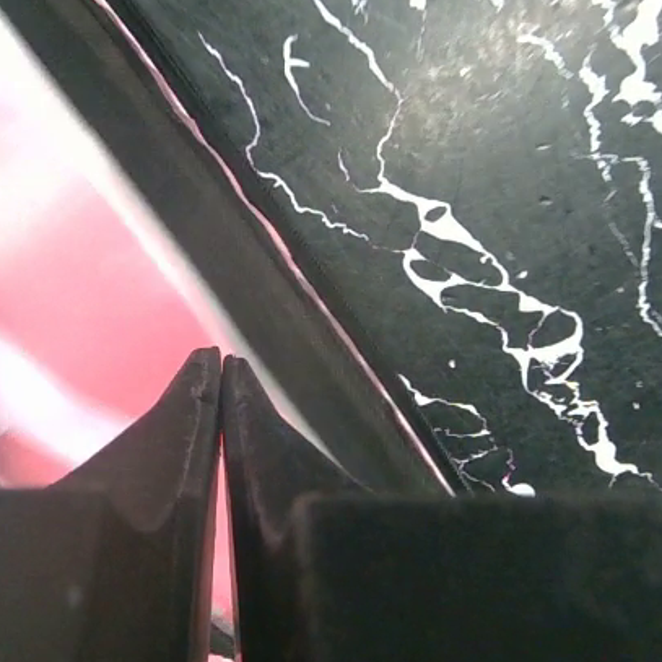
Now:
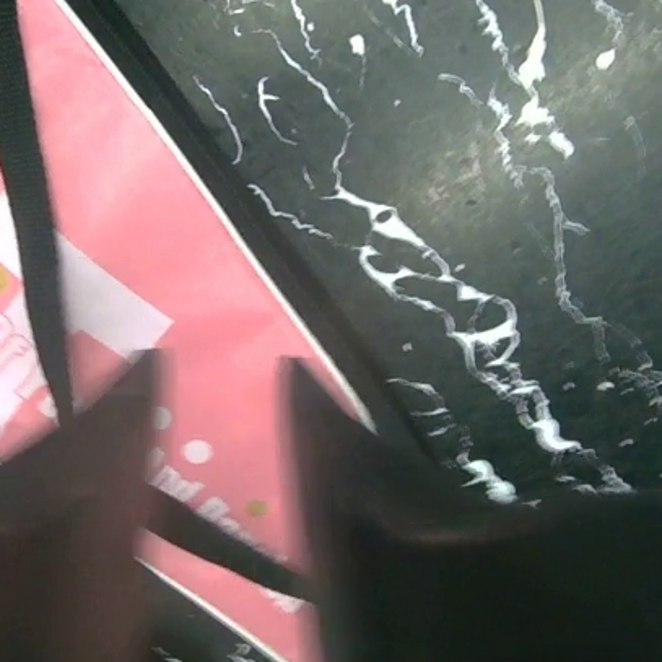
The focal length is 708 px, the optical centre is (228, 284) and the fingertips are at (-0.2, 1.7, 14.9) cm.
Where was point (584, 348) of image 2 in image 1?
[658, 367]
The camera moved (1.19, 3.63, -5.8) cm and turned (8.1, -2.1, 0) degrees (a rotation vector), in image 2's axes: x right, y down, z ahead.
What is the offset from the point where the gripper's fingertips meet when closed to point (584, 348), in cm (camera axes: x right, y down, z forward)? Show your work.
Same point in image 1: (658, 367)
Lens distortion: small
Without the rotation = (658, 367) rotated by (-8.1, 2.1, 0) degrees = (707, 474)
Disparity in y = 474 - 348 = 126 px
Pixels from centre = 474 - 284 = 190 px
Depth = (focal length * move down - pixels from centre * move ahead) / disparity = (708 * 3.63 - 190 * (-5.8)) / 126 = (2570.04 - (-1102)) / 126 = 3672.04 / 126 = 29.1 cm
Right of the camera ≈ 14.8 cm
Down from the camera ≈ 2.7 cm
Offset = (right, down, depth) - fingertips = (14.8, 2.7, 29.1) - (-0.2, 1.7, 14.9) = (15.0, 1.0, 14.2) cm
If I closed now, would that point be between the fingertips? no
